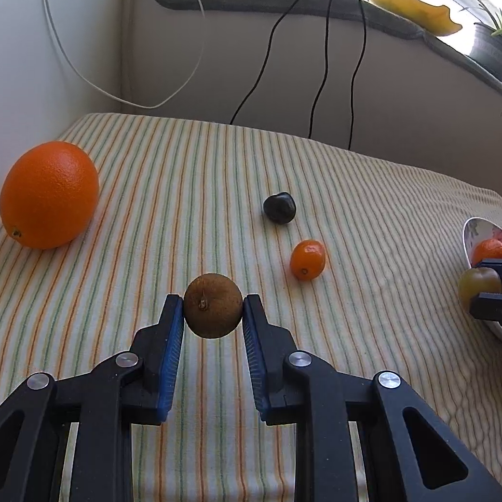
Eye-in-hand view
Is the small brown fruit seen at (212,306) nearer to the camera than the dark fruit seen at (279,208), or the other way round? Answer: The small brown fruit
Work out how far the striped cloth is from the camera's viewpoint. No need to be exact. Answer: 243 mm
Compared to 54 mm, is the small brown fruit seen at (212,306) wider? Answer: Nope
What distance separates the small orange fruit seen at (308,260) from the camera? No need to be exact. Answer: 180 mm
